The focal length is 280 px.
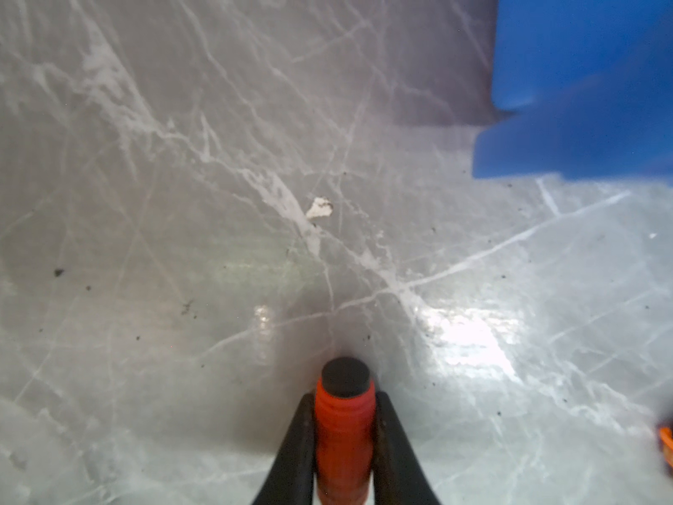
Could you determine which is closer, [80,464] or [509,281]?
[509,281]

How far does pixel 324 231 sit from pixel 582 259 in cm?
8.0

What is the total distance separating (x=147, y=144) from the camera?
3.33 inches

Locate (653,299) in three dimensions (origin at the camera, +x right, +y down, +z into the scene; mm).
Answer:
(100, 14, 85)

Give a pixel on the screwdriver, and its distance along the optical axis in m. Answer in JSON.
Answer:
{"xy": [345, 437], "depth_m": 0.080}

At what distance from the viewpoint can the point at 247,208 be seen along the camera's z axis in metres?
0.087

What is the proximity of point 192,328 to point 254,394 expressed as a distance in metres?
0.029

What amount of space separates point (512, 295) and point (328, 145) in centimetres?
7.2

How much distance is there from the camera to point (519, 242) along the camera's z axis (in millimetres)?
84

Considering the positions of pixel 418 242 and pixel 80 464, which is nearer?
pixel 418 242

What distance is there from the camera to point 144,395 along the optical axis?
101 mm

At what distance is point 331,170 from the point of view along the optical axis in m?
0.083

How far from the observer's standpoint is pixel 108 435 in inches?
4.14

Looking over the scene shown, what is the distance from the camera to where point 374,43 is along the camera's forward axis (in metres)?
0.076

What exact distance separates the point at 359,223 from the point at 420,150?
0.027 metres

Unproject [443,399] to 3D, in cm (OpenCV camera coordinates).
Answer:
(3.7, 4.7, 9.6)

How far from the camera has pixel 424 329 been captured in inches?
3.59
